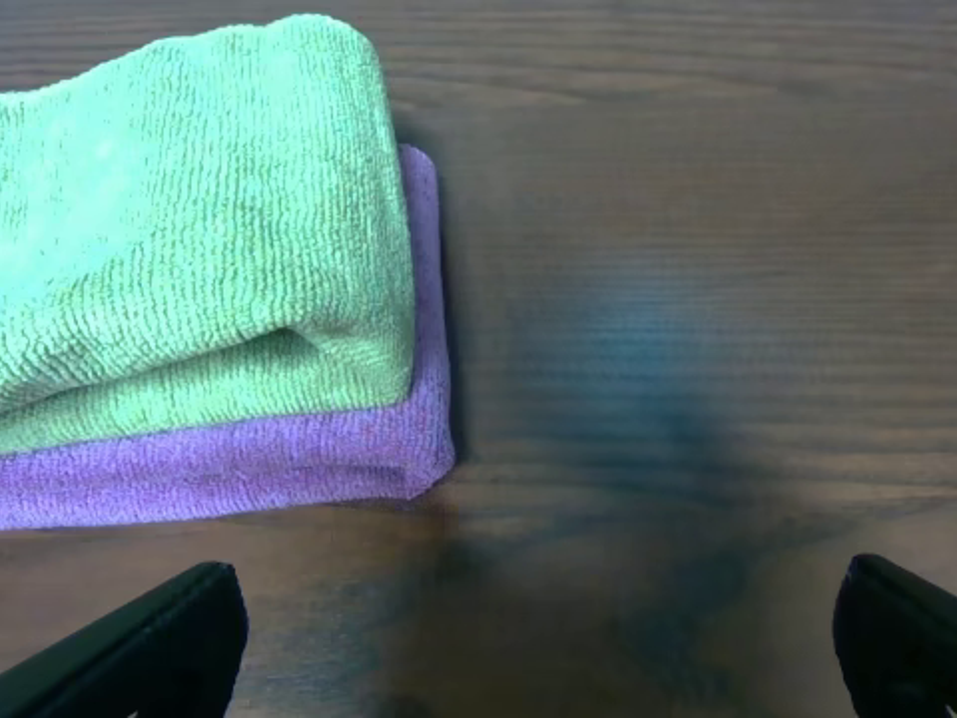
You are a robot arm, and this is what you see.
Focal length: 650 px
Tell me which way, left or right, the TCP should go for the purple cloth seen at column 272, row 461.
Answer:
Left, I think.
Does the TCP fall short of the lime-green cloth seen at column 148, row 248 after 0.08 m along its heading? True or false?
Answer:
False
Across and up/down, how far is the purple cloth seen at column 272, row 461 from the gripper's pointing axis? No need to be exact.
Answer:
Shift 3 in left and 1 in down.
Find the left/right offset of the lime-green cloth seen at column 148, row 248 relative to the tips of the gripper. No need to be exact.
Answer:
It's 3 in left.
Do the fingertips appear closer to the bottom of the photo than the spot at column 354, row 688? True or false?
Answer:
False.
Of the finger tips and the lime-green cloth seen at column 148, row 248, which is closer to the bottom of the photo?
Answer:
The finger tips are closer to the bottom edge than the lime-green cloth seen at column 148, row 248.
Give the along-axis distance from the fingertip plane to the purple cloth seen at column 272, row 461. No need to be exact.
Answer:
Something like 3 in.
